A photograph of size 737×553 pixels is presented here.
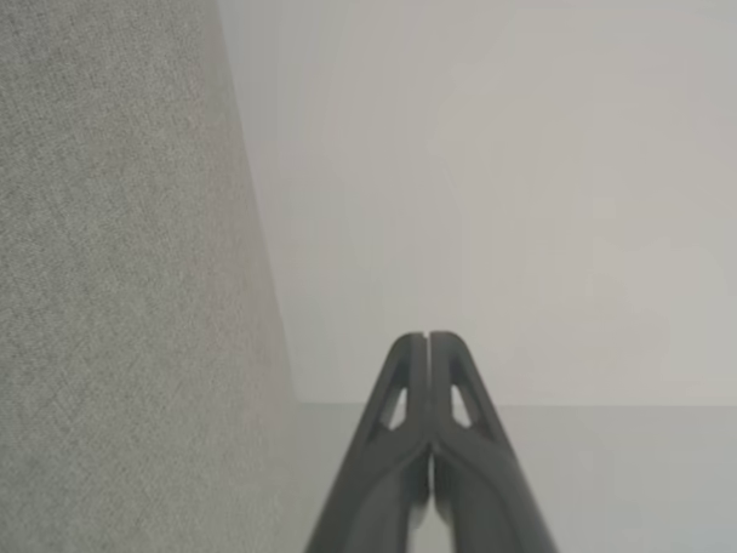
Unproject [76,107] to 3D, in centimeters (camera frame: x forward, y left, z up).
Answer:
(23.5, 10.9, 6.4)

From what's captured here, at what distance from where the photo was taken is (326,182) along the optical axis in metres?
0.669

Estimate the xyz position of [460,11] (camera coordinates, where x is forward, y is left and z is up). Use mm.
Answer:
(545, -85, 248)

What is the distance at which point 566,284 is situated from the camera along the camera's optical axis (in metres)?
0.671

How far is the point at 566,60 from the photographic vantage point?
0.539 metres

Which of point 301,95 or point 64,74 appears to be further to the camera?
point 301,95

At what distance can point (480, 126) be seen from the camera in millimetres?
597

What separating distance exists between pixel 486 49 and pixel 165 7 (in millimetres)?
338

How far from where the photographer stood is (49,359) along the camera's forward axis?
22.3cm

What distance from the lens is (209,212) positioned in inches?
14.49

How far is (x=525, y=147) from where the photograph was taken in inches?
23.46

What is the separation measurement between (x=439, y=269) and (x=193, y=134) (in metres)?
0.407

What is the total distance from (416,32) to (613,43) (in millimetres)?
185

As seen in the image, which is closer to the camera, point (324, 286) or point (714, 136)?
point (714, 136)

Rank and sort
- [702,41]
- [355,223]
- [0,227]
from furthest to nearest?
[355,223] → [702,41] → [0,227]

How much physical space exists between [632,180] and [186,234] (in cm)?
45.1

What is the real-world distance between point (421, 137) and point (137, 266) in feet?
1.312

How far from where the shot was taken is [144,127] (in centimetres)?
28.6

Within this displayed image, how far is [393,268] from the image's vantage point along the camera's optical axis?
28.11 inches

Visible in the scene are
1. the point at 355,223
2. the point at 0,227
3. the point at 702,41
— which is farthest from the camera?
the point at 355,223

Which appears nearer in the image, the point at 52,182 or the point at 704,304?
the point at 52,182

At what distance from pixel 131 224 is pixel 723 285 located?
608 millimetres

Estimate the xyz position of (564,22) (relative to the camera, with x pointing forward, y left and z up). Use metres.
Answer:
(0.520, -0.177, 0.232)
